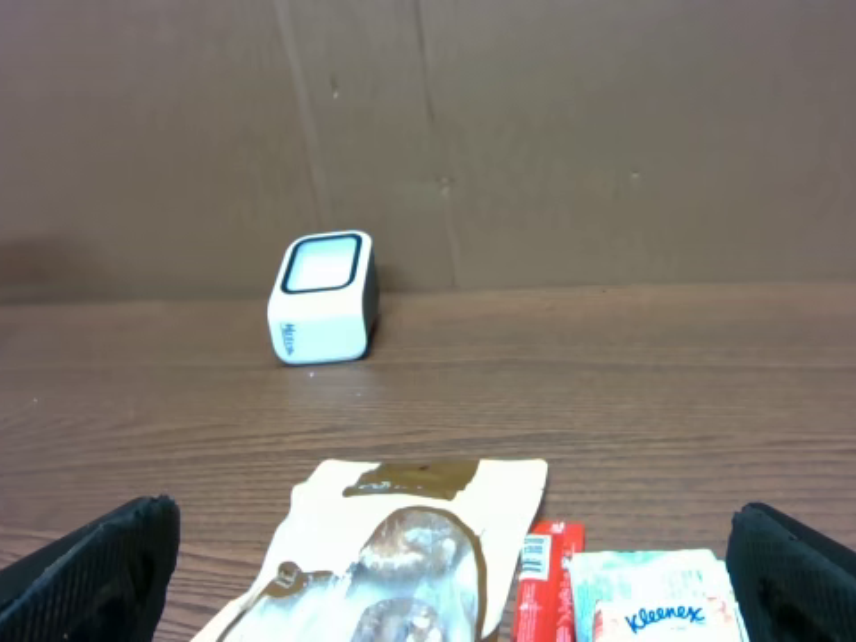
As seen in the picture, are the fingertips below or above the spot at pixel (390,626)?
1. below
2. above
2
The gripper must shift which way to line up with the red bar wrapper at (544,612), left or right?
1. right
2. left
1
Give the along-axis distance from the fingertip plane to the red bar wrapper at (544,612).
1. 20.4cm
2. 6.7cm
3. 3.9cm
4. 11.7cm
4
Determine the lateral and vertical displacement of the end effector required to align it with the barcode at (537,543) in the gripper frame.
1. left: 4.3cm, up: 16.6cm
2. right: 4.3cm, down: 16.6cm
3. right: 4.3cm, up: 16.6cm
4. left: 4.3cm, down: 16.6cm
2
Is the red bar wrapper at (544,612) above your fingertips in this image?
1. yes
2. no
2
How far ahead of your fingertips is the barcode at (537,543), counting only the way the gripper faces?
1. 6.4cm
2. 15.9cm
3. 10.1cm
2
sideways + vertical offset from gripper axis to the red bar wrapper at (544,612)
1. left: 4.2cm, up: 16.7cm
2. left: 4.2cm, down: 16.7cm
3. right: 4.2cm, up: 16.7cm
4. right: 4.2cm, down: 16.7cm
4
